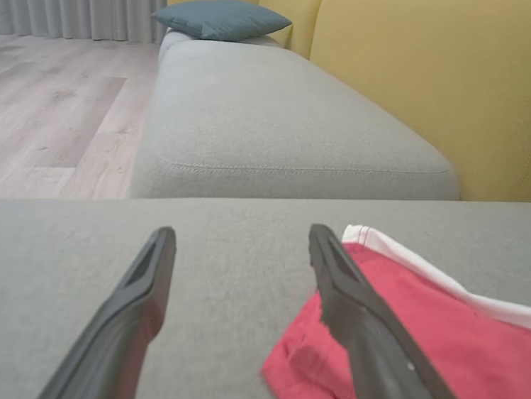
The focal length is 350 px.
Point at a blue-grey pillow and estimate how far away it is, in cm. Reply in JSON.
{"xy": [225, 18], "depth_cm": 145.5}
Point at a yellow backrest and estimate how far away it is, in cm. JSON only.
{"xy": [521, 55], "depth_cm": 53.1}
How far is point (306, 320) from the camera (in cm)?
21.3
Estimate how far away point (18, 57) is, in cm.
237.4
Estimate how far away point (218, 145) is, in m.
0.54
